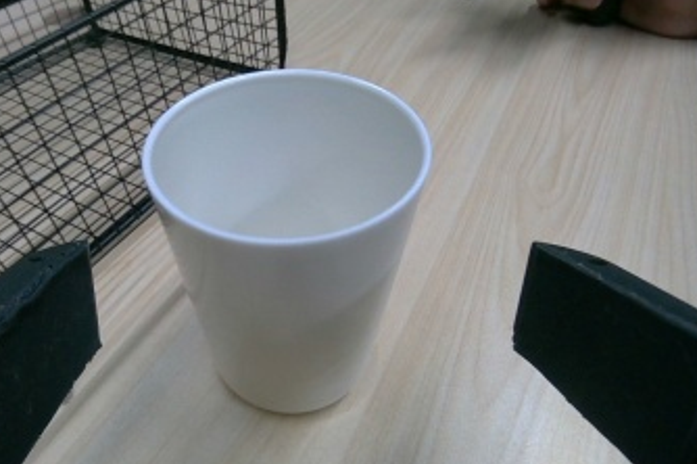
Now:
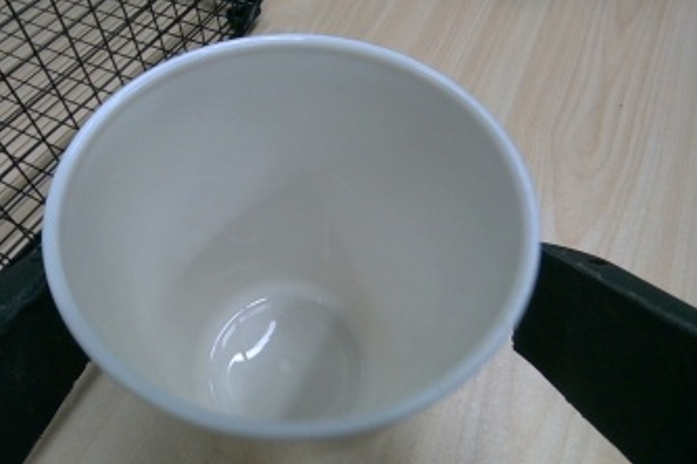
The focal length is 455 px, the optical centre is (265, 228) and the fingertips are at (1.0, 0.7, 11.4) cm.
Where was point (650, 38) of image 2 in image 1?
[601, 107]
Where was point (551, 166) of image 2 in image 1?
[516, 198]
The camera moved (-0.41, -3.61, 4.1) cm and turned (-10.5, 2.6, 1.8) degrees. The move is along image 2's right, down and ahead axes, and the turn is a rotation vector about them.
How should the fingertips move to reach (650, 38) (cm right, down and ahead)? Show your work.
In image 1: (601, 107)
Lens distortion: small
Corrected for the turn = (601, 107) rotated by (10.5, -2.6, -1.8) degrees = (587, 7)
Parallax in x = 587 − 650 = -63 px
Pixels from centre = 587 − 265 = 322 px
Depth = (focal length × move right − pixels from centre × move ahead) / parallax = (455 × (-0.41) − 322 × 4.1) / (-63) = (-186.55 − 1320.2) / (-63) = -1506.75 / (-63) = 23.9 cm
Right of the camera ≈ 20.4 cm
Down from the camera ≈ -10.1 cm
From the fingertips = (right, down, depth) − fingertips = (20.4, -10.1, 23.9) − (1.0, 0.7, 11.4) = (19.4, -10.8, 12.5) cm
Is that point where the fingertips would close? no
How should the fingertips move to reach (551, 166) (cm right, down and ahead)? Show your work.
In image 1: (516, 198)
Lens distortion: small
Corrected for the turn = (516, 198) rotated by (10.5, -2.6, -1.8) degrees = (494, 106)
Parallax in y = 106 − 166 = -60 px
Pixels from centre = 106 − 228 = -122 px
Depth = (focal length × move down − pixels from centre × move ahead) / parallax = (455 × (-3.61) − (-122) × 4.1) / (-60) = (-1642.55 − (-500.2)) / (-60) = -1142.35 / (-60) = 19.0 cm
Right of the camera ≈ 12.1 cm
Down from the camera ≈ -2.6 cm
From the fingertips = (right, down, depth) − fingertips = (12.1, -2.6, 19.0) − (1.0, 0.7, 11.4) = (11.1, -3.3, 7.6) cm
Is that point where the fingertips would close? no
